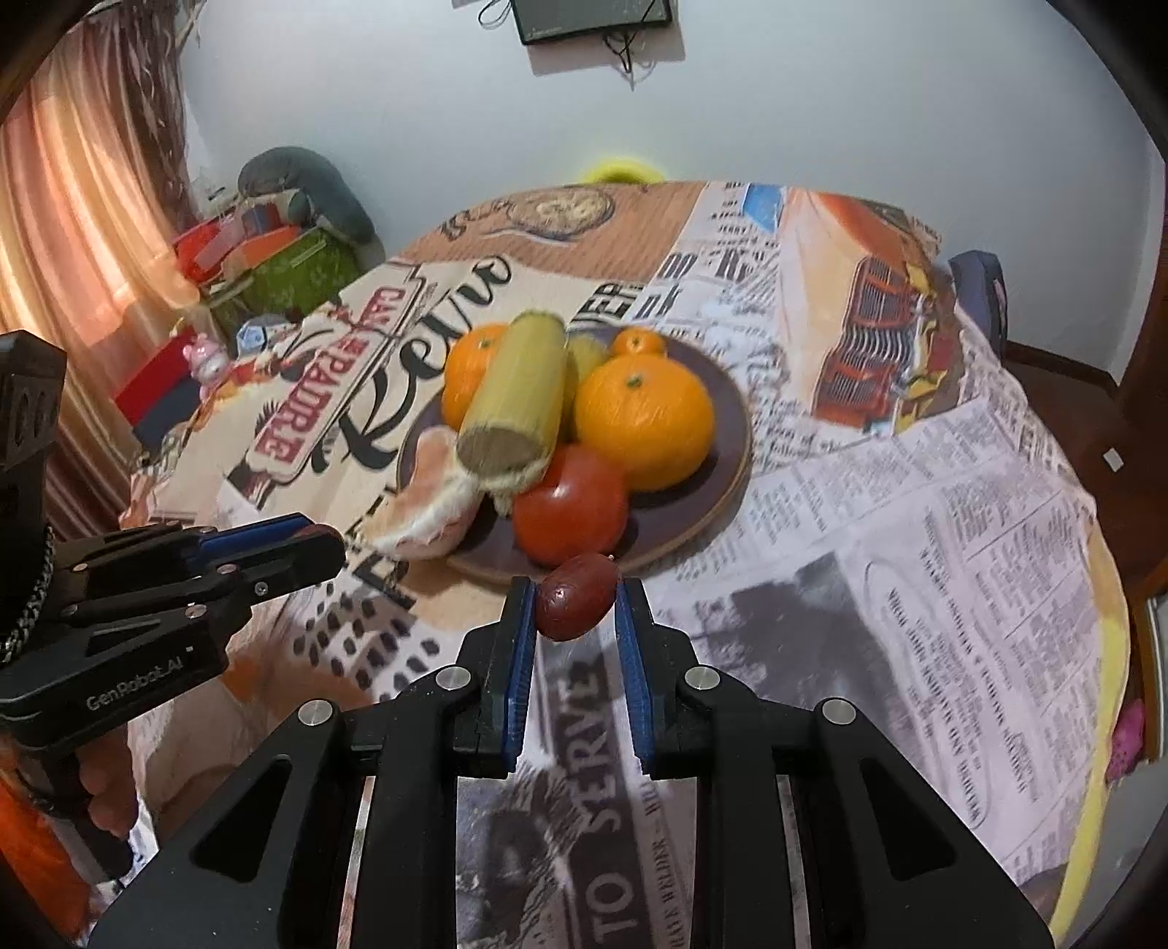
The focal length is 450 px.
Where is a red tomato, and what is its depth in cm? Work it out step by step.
Pixel: (577, 512)
Edges: (533, 559), (615, 464)
Size in the image = sqrt((615 - 533)**2 + (559 - 464)**2) = 125 px
Physical size ~ 5.0 cm
Distance = focal length * physical size / size in the image = 450 * 5.0 / 125 = 18.0 cm
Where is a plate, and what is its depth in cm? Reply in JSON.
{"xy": [663, 518], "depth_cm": 19.7}
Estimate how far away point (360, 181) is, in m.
1.174
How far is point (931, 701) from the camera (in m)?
0.120
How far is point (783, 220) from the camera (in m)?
0.385
